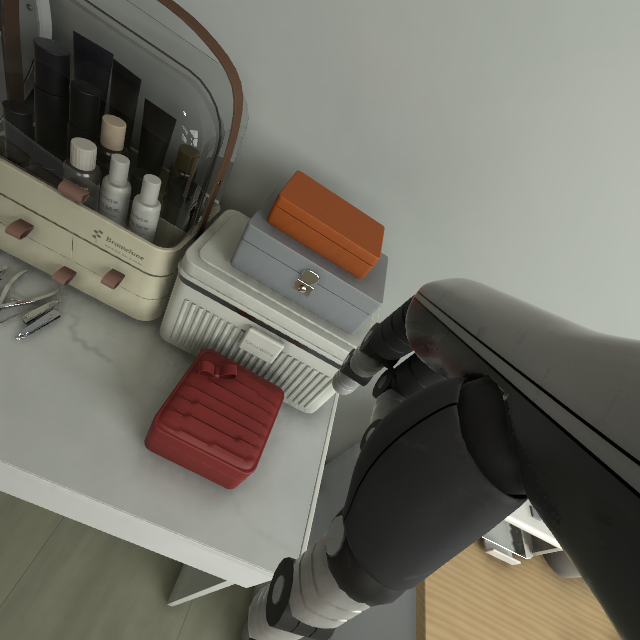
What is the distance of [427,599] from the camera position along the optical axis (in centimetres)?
49.4

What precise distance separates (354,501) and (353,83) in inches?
19.20

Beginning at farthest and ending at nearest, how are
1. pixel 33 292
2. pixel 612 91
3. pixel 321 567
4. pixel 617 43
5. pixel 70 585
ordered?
pixel 70 585 > pixel 33 292 > pixel 612 91 > pixel 617 43 > pixel 321 567

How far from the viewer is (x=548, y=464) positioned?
0.074 meters

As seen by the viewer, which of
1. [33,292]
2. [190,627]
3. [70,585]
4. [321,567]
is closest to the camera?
[321,567]

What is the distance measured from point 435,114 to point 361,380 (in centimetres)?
37.9

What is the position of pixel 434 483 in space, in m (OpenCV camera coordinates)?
(0.030, 0.043, 0.095)

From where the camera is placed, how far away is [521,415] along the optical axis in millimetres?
83

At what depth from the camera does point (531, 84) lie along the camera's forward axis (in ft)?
1.351

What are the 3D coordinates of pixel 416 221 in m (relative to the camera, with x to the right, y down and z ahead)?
(0.147, -0.150, 0.543)

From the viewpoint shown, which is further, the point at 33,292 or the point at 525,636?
the point at 525,636

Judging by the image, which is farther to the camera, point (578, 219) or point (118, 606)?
point (118, 606)

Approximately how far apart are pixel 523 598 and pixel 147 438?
633mm

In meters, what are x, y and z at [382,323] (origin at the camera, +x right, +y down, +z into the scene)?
(0.037, 0.002, 0.211)

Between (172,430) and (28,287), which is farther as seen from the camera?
(28,287)

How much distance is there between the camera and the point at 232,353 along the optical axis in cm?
51.9

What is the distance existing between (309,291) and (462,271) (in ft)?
0.928

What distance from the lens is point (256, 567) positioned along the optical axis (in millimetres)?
417

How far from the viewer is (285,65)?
450 mm

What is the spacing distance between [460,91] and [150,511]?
0.610m

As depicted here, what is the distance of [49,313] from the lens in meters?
0.469

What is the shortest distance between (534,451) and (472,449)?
17 millimetres

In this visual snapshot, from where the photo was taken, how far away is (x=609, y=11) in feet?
1.188
